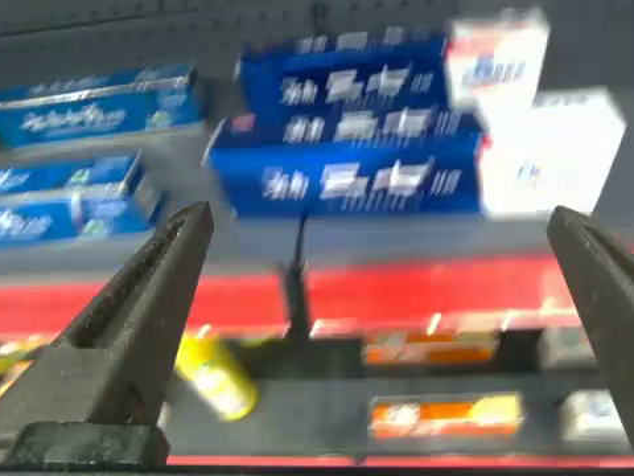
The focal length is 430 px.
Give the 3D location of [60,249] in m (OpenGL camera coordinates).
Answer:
(-0.172, -0.008, -0.302)

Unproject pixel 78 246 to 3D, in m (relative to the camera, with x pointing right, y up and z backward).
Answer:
(-0.159, -0.006, -0.300)

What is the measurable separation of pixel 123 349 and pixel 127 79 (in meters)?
0.362

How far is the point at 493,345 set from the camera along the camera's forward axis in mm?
581

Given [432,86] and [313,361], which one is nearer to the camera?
[432,86]

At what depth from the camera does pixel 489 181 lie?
240 millimetres

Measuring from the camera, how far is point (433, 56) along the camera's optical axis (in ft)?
1.043

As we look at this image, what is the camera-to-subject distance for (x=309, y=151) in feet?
0.805

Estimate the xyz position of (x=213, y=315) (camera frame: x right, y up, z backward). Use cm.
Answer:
(-6.5, -4.9, -27.8)

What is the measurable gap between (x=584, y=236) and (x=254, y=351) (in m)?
0.612

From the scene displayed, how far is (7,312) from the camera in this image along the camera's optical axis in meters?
0.297

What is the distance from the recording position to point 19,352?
73.1cm

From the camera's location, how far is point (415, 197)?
0.259 m

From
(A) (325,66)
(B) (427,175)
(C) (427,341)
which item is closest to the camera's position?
(B) (427,175)

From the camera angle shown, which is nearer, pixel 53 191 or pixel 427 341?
pixel 53 191

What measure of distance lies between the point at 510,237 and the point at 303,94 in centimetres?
19.7

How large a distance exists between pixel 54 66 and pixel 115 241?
1.104 ft

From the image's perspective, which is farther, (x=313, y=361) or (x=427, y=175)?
(x=313, y=361)

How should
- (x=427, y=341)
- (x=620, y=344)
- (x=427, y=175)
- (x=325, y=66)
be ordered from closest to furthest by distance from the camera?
(x=620, y=344)
(x=427, y=175)
(x=325, y=66)
(x=427, y=341)

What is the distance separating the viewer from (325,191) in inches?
10.42

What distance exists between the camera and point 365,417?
1.910 feet

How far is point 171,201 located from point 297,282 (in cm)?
12.3
